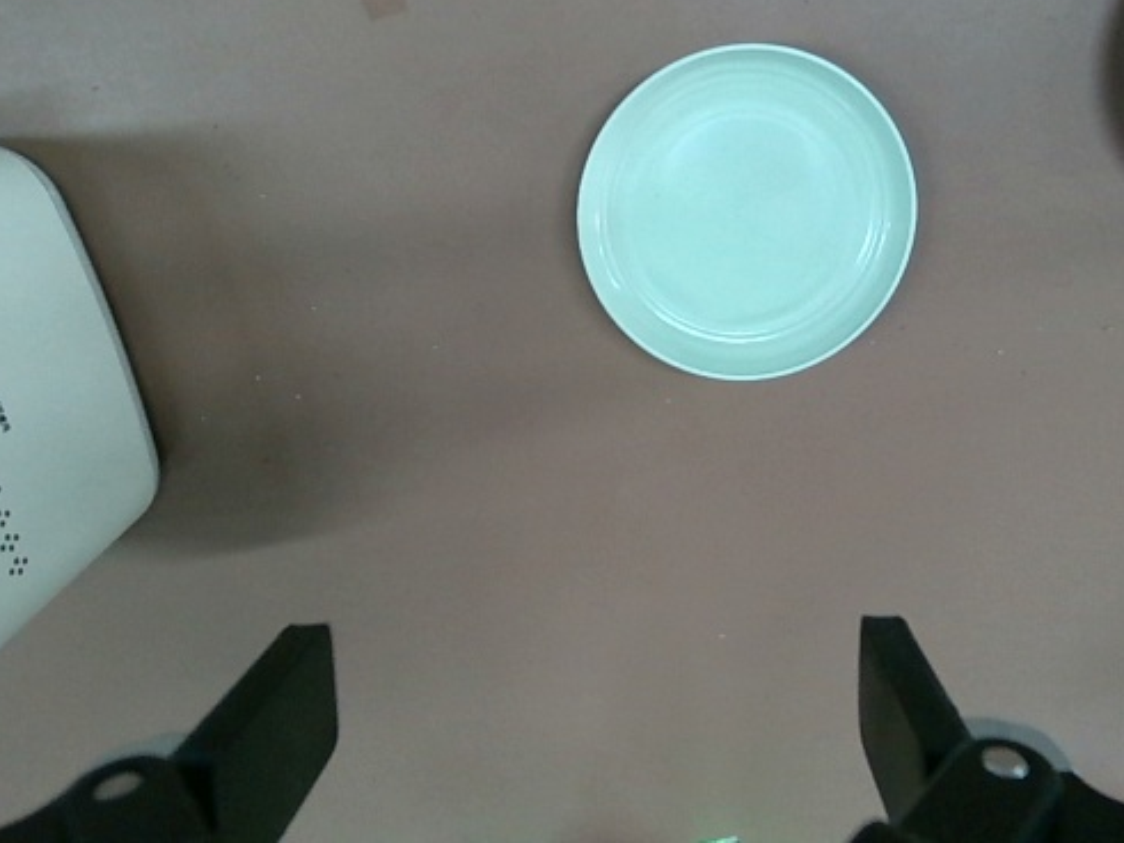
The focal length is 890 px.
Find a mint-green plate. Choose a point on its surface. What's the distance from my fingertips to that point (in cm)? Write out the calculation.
Where the fingertips would meet: at (604, 638), depth ≈ 16.4 cm
Mint-green plate: at (747, 211), depth ≈ 53.4 cm
Forward = object depth - fingertip depth = 53.4 - 16.4 = 37.0 cm
Right of the fingertips ≈ 6.3 cm
Down from the fingertips ≈ -11.7 cm
Straight-line distance = sqrt(forward^2 + right^2 + down^2) = sqrt(37.0^2 + 6.3^2 + (-11.7)^2) = 39.3 cm
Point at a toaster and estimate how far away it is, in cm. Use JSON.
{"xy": [12, 385], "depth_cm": 44.0}
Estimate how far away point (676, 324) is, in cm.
54.8
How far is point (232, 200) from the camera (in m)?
0.530
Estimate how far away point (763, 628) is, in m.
0.623
